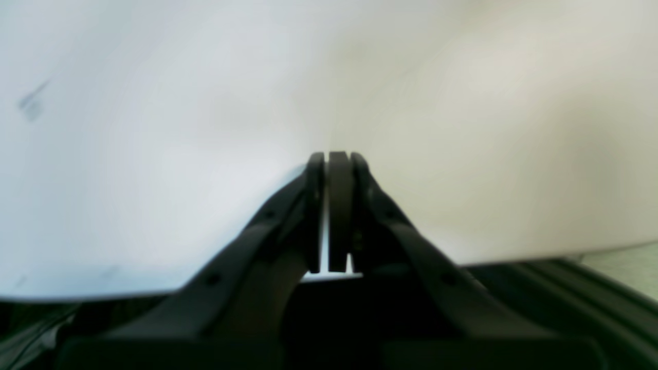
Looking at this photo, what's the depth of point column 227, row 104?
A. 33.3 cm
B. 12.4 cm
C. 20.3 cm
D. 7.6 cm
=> B
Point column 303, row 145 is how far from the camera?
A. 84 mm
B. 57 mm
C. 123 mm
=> C
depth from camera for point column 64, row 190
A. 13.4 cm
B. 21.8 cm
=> A
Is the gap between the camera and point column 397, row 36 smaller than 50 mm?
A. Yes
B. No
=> B
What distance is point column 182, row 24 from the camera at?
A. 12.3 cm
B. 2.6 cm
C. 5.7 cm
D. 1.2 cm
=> A
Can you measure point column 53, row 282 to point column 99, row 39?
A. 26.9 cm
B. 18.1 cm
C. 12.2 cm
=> C
